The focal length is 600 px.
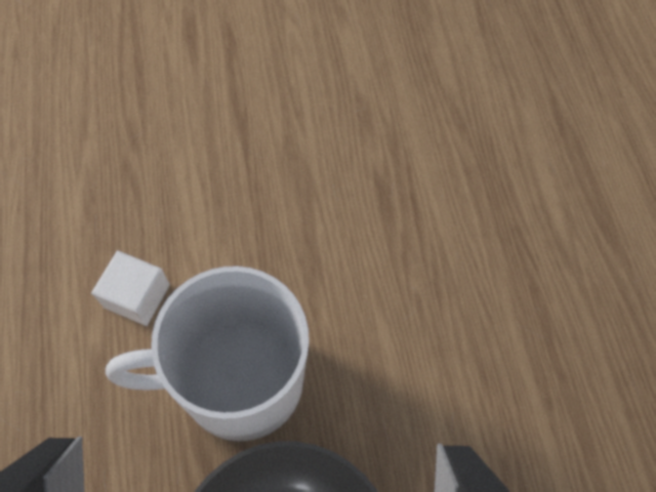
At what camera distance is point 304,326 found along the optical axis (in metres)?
0.35

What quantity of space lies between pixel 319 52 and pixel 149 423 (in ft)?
1.20

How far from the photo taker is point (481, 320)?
0.48 m

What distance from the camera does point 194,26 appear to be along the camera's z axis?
57.9 cm

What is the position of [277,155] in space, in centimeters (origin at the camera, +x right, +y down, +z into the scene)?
(-4.4, -7.9, 52.7)

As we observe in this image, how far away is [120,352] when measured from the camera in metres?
0.45

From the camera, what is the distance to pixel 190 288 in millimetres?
359

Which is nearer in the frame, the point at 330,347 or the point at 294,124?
the point at 330,347

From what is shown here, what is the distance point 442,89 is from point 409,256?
17.7 cm

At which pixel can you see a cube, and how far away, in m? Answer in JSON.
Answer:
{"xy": [131, 288], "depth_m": 0.431}

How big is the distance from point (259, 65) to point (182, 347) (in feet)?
0.94

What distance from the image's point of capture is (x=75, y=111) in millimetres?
531

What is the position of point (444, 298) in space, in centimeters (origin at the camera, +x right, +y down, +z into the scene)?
(9.3, 4.2, 48.3)

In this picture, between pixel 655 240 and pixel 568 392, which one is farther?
pixel 655 240

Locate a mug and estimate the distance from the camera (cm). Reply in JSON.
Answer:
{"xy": [226, 353], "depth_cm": 44.9}

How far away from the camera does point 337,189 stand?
51.7cm

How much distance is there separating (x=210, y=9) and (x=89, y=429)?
1.314 feet

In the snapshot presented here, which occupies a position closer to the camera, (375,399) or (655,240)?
(375,399)

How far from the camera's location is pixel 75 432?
42.4 cm
